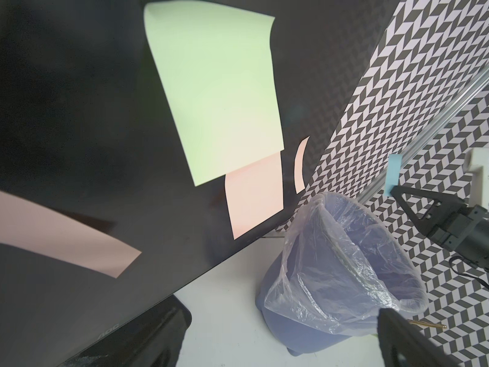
[INFO] gripper line to the green note at pixel column 209, row 41, vertical (wrist cam): up: 10.4cm
[INFO] the pink sticky note at pixel column 38, row 235 distance (gripper tips): 10.4cm
[INFO] the green note at pixel column 209, row 41 forward distance from tips along the approach axis: 5.6cm
[INFO] L/R of the green note at pixel column 209, row 41 w.r.t. gripper: left
